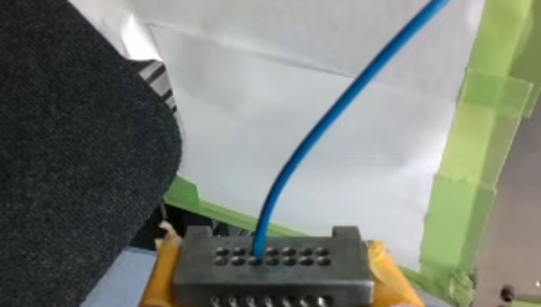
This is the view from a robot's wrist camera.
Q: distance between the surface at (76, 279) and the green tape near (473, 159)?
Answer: 32.5 centimeters.
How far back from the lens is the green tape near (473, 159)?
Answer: 38.1 centimeters.
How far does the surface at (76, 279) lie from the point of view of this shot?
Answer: 44.6 centimeters.
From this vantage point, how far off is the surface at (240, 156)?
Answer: 51.6 centimeters.
